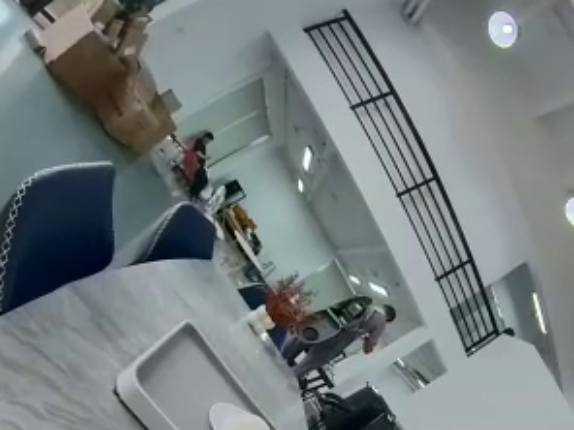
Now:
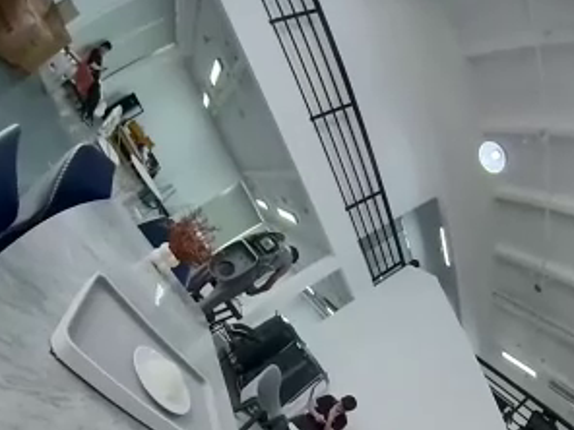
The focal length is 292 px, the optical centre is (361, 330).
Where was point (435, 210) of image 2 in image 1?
[526, 275]
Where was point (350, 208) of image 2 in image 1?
[439, 278]
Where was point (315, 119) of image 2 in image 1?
[401, 195]
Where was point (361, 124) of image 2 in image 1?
[445, 197]
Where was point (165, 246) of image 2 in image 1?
[262, 308]
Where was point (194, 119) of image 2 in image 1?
[292, 203]
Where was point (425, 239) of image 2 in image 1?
[518, 306]
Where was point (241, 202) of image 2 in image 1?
[335, 278]
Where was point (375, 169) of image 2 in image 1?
[462, 239]
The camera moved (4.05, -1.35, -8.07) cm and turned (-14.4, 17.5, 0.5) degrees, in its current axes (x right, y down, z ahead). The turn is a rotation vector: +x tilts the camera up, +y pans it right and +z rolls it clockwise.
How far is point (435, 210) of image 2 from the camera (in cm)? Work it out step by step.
Match in image 1: (526, 275)
Lens distortion: too large to triangulate
Depth ≈ 545.6 cm
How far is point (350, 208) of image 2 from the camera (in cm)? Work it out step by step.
Match in image 1: (439, 278)
Lens distortion: too large to triangulate
Depth ≈ 455.4 cm
